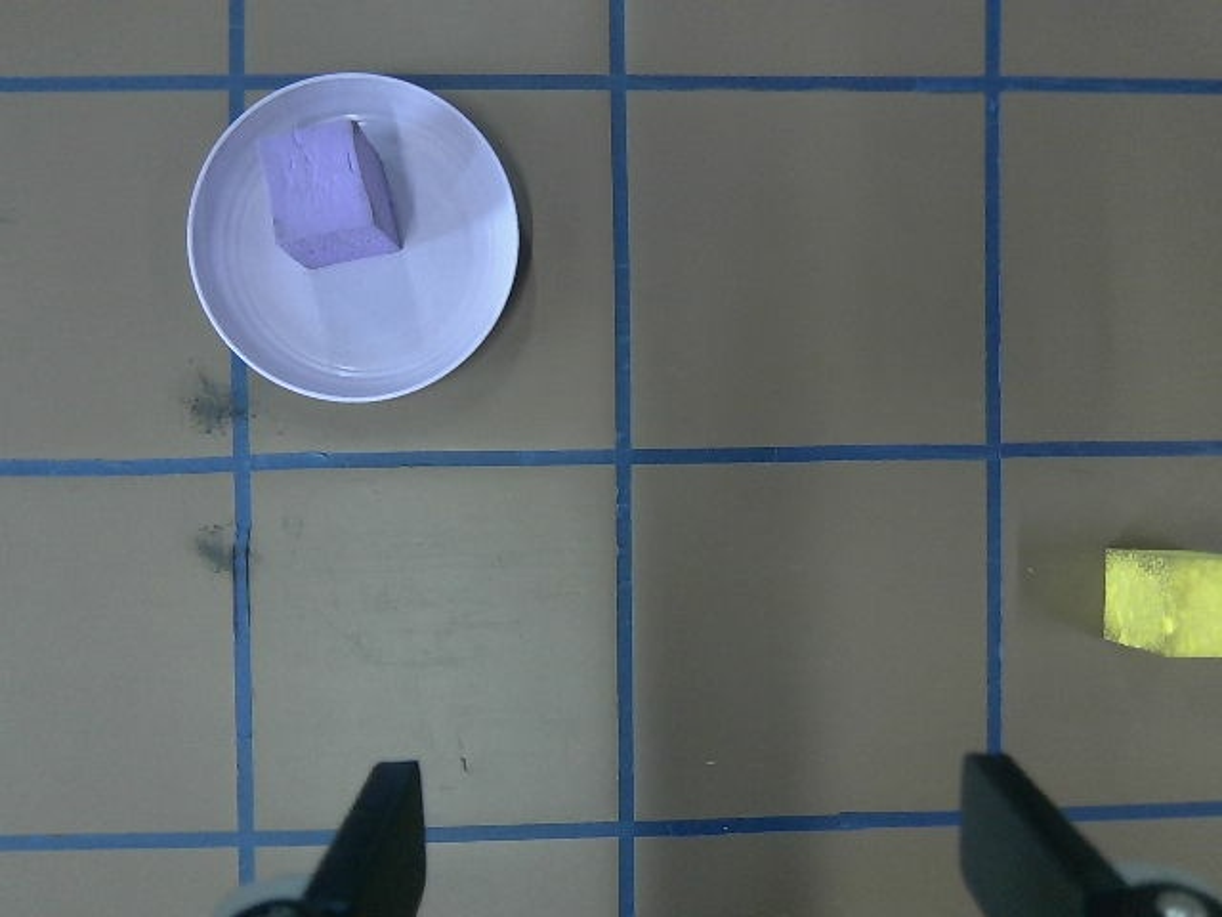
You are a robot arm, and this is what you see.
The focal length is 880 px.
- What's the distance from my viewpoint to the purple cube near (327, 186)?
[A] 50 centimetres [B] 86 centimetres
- A
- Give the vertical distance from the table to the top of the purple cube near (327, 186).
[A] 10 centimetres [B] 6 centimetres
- B
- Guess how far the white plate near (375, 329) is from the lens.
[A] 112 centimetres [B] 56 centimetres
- B
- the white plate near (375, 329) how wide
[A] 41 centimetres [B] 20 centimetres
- B
